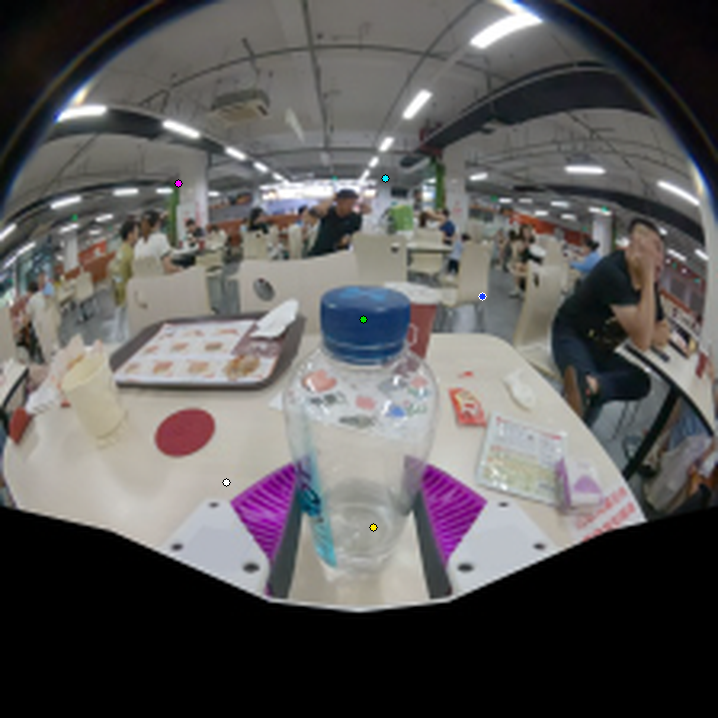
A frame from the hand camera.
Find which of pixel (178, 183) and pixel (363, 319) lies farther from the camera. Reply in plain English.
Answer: The more distant is pixel (178, 183).
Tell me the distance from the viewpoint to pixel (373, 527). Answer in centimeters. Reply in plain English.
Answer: The camera is 10.8 cm from pixel (373, 527).
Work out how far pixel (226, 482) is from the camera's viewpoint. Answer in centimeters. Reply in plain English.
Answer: Maybe 24.2 cm.
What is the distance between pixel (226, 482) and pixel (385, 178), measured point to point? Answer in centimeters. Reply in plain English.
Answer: Best guess: 807.4 cm.
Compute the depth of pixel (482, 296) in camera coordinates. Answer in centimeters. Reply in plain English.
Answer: It's roughly 183.5 cm from the lens.
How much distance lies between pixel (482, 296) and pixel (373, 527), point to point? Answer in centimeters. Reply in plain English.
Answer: 199.6 cm
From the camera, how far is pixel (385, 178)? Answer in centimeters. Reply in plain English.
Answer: Looks like 649.9 cm.
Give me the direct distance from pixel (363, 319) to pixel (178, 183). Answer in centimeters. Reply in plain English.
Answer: Estimated: 764.5 cm.
